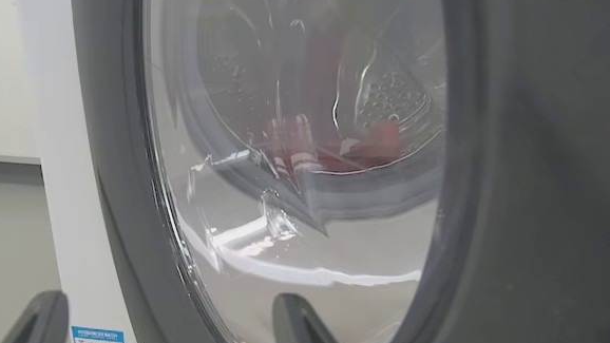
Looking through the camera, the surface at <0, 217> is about 97.8 centimeters away.
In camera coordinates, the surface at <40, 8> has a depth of 40.1 centimeters.
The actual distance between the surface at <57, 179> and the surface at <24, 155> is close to 72.1 centimeters.
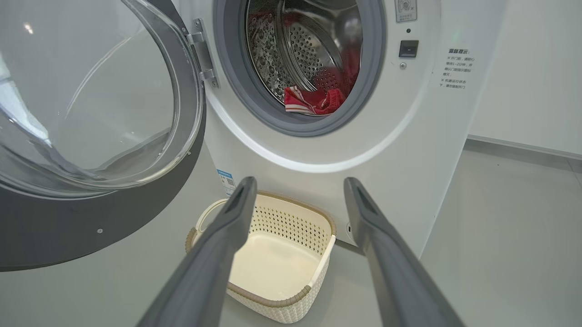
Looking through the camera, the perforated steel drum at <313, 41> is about 67.6 centimeters away.
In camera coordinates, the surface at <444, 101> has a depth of 28.1 centimeters.
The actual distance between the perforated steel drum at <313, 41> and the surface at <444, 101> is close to 52.6 centimeters.
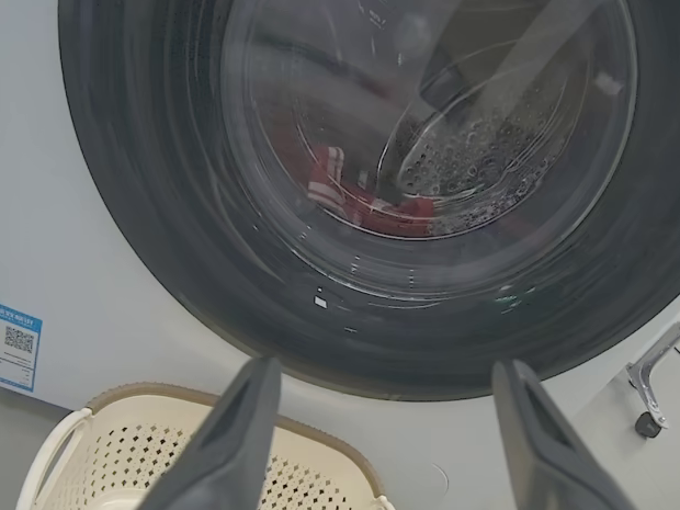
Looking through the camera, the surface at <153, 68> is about 36.8 centimeters away.
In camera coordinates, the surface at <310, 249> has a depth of 44.8 centimeters.
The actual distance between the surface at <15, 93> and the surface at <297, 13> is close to 19.9 centimeters.
